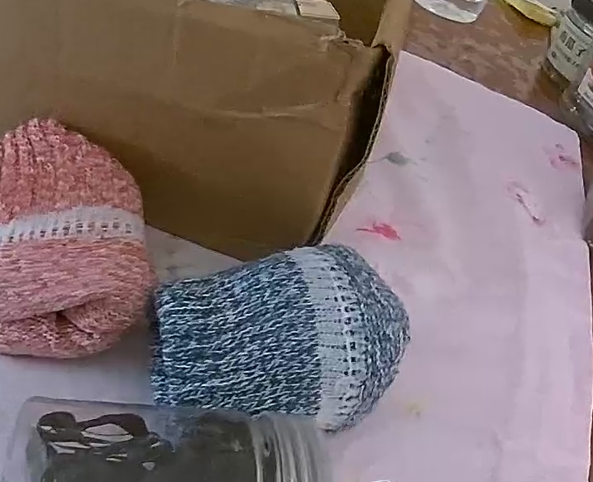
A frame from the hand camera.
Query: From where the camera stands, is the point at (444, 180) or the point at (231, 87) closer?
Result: point at (231, 87)
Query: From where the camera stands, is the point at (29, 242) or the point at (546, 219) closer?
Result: point at (29, 242)
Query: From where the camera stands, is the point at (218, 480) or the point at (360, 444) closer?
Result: point at (218, 480)
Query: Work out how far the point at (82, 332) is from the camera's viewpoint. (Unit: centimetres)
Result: 17.8
